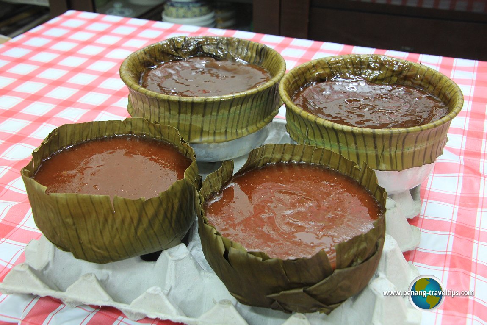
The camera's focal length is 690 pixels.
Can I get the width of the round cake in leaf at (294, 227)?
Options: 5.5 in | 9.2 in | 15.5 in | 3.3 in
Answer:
5.5 in
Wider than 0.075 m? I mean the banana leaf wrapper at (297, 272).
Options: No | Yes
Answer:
Yes
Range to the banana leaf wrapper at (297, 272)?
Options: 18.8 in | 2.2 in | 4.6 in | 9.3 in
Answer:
18.8 in
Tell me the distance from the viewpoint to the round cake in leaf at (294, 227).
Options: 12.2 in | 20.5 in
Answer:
20.5 in
